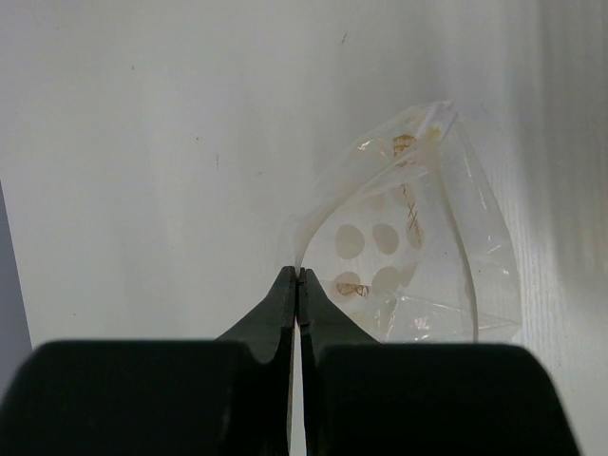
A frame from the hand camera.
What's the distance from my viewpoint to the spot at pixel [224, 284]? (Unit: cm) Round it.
Roughly 36 centimeters
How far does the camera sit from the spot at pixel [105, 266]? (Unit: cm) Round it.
Roughly 42 centimeters
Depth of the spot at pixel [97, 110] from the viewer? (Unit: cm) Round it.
Roughly 40 centimeters
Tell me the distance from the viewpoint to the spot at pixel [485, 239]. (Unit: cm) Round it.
Roughly 27 centimeters
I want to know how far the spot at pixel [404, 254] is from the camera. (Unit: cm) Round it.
Roughly 30 centimeters
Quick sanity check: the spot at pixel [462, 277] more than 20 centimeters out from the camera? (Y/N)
Y
